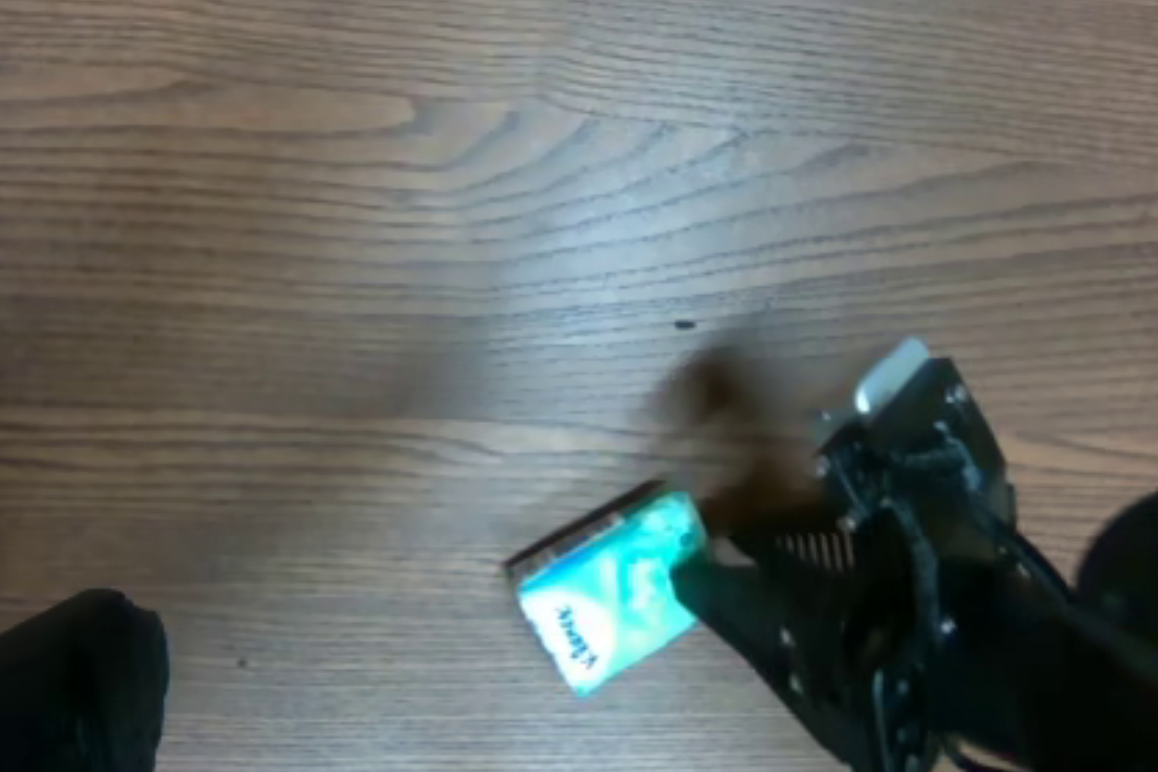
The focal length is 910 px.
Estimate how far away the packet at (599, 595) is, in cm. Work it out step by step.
Physical size ~ 7.4 cm
Endpoints: (534, 635), (703, 534)
Apparent size = sqrt((703 - 534)**2 + (635 - 534)**2) = 197 px
Depth = focal length * physical size / apparent size = 910 * 7.4 / 197 = 34.2 cm
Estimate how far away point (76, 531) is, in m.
0.333
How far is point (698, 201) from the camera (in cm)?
36.8
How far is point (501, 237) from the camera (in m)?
0.354
